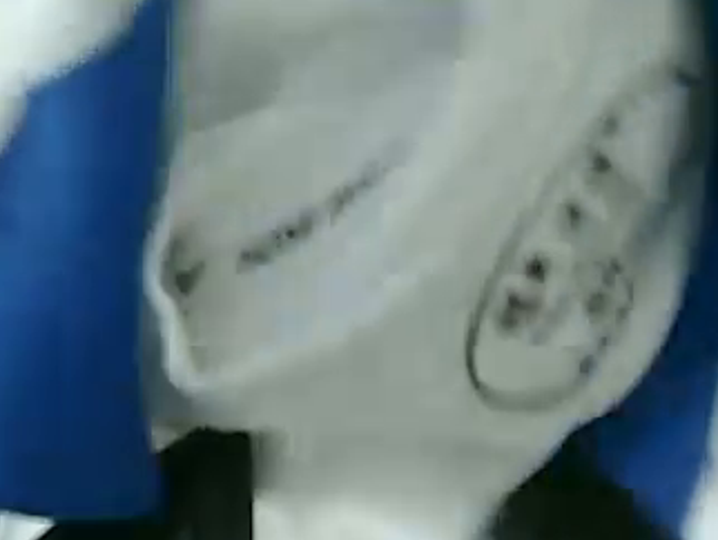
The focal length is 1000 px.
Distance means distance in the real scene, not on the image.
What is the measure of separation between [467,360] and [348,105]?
0.029 metres

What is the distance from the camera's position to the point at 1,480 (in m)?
0.090

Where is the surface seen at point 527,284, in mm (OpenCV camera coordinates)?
(16, 1, 98)

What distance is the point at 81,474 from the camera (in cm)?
9.3

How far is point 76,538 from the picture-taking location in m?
0.102

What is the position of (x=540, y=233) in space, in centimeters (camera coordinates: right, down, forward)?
(1.7, -0.3, 9.5)

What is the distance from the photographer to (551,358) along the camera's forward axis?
0.104 metres

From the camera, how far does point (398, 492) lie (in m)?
0.116

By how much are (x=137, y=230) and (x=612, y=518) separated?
58mm

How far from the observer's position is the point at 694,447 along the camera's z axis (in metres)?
0.123

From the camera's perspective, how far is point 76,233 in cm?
9.1

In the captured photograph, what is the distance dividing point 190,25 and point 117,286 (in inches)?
1.28

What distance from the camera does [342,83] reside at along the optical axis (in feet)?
0.359

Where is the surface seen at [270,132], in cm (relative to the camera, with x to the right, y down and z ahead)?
(-1.0, -1.5, 10.8)

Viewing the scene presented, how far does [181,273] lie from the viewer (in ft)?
0.323

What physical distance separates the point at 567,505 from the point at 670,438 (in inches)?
0.75
